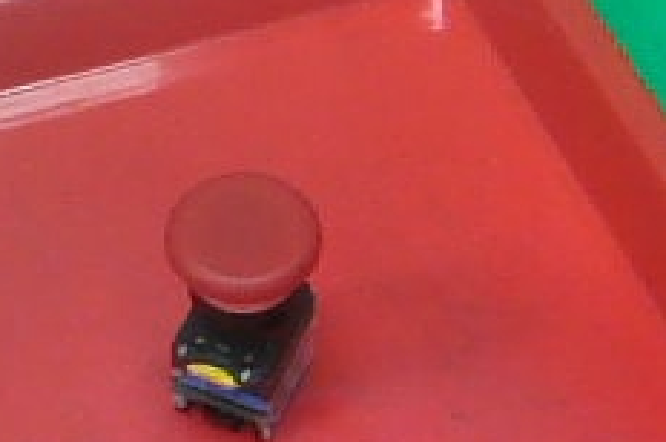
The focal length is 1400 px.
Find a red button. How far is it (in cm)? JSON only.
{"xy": [245, 228], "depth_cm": 34.2}
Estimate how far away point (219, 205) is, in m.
0.34
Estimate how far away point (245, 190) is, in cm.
34.8
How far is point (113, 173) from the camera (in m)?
0.44
